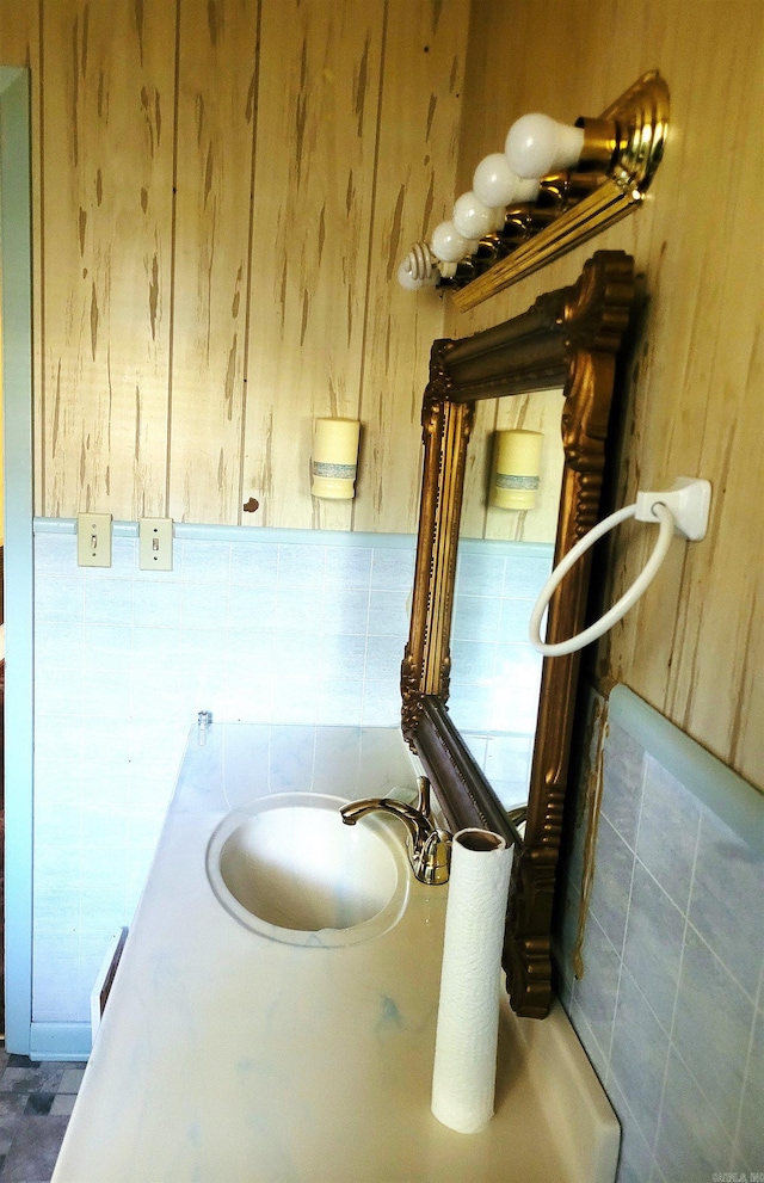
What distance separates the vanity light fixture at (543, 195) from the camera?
129 cm.
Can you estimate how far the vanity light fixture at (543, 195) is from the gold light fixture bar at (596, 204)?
12 cm.
